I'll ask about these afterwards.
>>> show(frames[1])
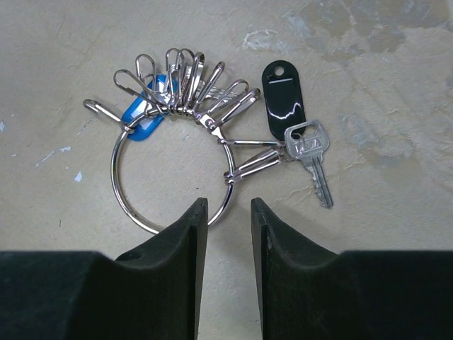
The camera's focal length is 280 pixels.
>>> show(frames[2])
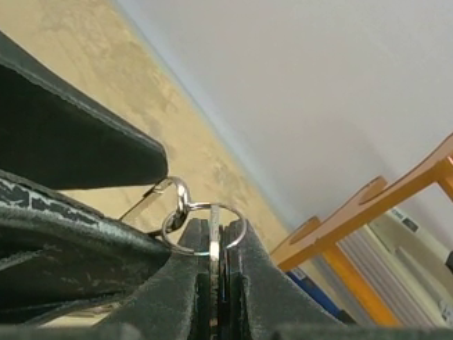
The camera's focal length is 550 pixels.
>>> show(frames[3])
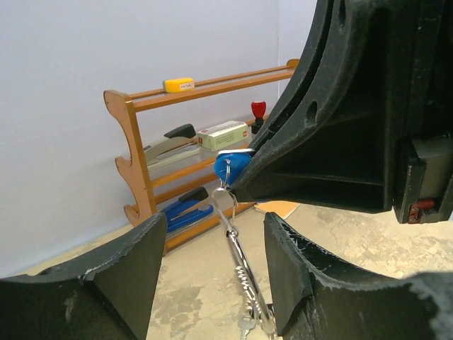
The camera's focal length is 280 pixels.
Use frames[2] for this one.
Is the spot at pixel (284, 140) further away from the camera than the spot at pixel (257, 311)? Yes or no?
Yes
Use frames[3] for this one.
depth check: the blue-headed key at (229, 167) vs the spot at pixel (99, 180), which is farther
The spot at pixel (99, 180)
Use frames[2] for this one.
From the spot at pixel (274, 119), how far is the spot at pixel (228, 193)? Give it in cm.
About 11.5 centimetres
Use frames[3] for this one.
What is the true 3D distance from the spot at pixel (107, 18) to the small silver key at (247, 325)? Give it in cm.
About 59.6 centimetres
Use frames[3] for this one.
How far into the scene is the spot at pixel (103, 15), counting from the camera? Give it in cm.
About 52.2 centimetres
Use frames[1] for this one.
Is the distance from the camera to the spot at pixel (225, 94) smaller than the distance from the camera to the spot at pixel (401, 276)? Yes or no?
No
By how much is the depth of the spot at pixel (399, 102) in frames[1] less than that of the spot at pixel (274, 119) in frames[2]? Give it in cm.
55.3 centimetres
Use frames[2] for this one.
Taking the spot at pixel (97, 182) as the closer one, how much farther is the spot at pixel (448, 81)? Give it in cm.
About 41.8 centimetres
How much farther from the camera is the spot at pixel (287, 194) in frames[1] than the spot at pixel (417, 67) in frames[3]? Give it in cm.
10.4 centimetres
